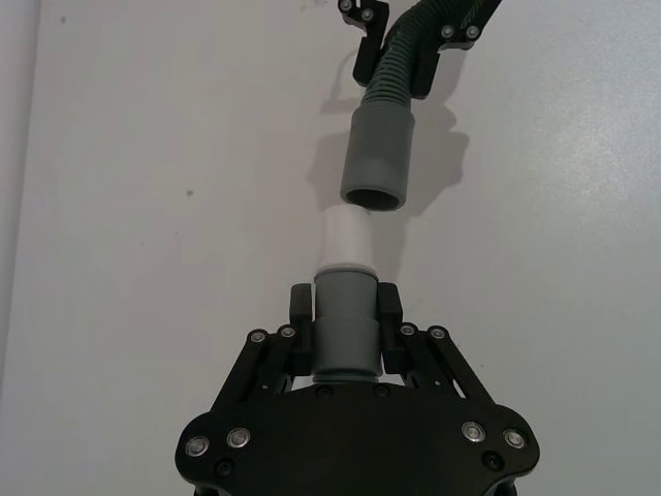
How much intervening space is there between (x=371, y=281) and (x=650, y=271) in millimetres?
167

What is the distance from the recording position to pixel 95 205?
297 mm

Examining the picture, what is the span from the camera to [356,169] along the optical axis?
161 mm

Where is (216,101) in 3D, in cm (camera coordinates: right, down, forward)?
(-9.0, -11.7, 32.0)

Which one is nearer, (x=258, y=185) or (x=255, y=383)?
(x=255, y=383)

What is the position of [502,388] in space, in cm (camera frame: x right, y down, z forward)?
(8.6, 6.9, 20.2)

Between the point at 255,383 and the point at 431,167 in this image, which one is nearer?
the point at 255,383

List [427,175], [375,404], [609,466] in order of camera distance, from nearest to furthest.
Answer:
[375,404] < [609,466] < [427,175]

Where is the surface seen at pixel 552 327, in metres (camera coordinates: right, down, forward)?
(0.116, 0.040, 0.210)

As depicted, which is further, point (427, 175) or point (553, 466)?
point (427, 175)

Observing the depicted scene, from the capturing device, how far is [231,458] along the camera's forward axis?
0.095 m

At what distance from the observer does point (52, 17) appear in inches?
16.17

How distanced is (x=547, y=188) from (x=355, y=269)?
15.7cm

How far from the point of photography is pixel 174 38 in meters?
0.362

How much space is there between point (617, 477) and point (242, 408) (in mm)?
178

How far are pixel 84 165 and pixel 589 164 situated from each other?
1.170 ft

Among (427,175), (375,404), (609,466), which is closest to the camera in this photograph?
(375,404)

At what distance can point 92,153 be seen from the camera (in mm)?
319

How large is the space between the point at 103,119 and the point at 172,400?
0.239 m

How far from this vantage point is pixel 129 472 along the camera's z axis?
0.226 metres

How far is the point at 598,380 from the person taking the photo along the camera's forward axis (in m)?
0.198

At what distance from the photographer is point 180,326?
0.247m

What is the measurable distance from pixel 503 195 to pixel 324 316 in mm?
155
